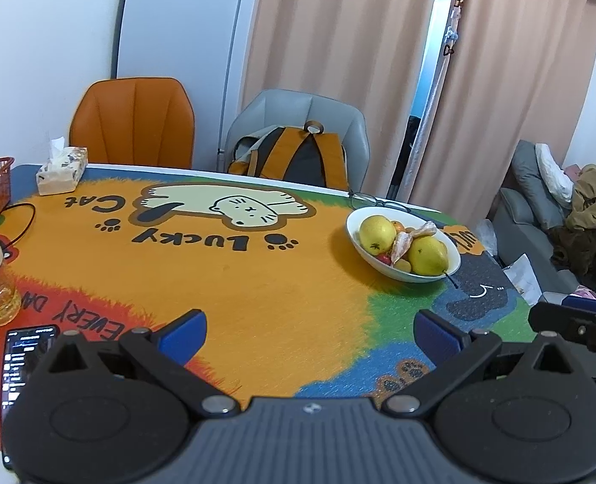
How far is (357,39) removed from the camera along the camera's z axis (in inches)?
55.10

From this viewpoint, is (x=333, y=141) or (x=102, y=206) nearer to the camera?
(x=102, y=206)

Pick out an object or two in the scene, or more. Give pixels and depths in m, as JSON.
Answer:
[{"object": "white bowl", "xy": [352, 232], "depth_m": 0.495}, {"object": "tissue box", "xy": [62, 171], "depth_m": 0.477}, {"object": "backpack", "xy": [297, 154], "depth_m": 0.918}, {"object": "orange chair", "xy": [134, 124], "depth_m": 1.002}]

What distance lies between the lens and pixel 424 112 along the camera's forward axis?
1.647m

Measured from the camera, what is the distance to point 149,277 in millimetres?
376

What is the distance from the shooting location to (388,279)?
1.521ft

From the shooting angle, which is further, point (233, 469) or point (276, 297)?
point (276, 297)

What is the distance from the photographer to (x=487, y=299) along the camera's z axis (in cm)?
46.2

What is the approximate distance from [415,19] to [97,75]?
62.70 inches

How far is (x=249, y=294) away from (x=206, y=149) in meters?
0.985

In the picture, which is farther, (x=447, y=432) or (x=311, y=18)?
(x=311, y=18)

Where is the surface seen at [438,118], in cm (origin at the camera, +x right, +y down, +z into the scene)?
(81.6, -72.5, 161.1)

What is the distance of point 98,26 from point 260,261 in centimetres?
111.2

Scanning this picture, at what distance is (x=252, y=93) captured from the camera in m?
1.537

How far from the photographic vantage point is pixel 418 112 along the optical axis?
5.634 feet

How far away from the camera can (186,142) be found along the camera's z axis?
1061mm

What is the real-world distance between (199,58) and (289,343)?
3.678 ft

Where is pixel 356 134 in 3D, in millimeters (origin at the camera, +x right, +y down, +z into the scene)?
(188, -348, 969)
